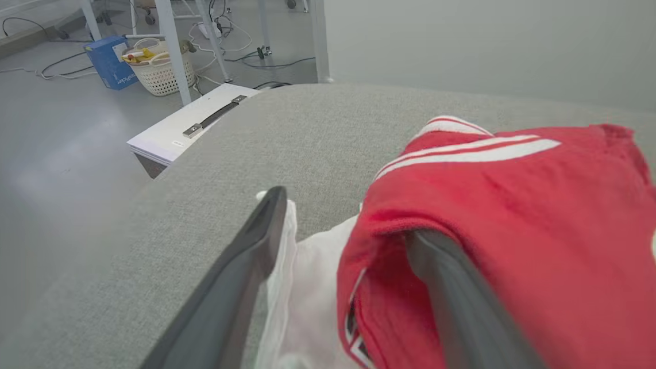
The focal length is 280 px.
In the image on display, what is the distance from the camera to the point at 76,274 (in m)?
0.199

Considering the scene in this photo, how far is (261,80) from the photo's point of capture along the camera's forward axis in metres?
1.253

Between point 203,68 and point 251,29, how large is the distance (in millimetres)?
639

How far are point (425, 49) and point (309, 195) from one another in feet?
1.469

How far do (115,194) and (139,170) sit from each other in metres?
0.097

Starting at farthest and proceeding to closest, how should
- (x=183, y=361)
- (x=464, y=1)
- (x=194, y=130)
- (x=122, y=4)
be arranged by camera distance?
(x=122, y=4)
(x=194, y=130)
(x=464, y=1)
(x=183, y=361)

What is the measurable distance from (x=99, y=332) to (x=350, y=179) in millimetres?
190

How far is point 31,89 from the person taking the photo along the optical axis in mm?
1445

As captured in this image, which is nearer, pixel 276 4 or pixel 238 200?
pixel 238 200

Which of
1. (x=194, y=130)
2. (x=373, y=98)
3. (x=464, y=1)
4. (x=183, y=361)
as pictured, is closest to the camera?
(x=183, y=361)

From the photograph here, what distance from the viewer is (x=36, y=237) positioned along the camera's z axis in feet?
2.298

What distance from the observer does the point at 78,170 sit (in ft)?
2.897

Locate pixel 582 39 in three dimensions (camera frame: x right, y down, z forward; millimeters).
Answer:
(408, -232, 422)

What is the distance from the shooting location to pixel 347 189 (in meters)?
0.218

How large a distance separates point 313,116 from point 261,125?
58mm

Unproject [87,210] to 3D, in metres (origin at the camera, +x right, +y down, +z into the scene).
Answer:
(-0.659, 0.070, 0.753)

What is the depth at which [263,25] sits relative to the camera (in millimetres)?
1464

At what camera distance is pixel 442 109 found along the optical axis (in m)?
0.291

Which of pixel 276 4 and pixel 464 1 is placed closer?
pixel 464 1

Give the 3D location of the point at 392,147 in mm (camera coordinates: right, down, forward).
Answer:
(57, -33, 248)

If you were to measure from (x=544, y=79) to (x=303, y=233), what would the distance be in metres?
0.544

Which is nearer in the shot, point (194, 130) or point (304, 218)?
point (304, 218)

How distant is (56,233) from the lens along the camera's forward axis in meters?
0.704
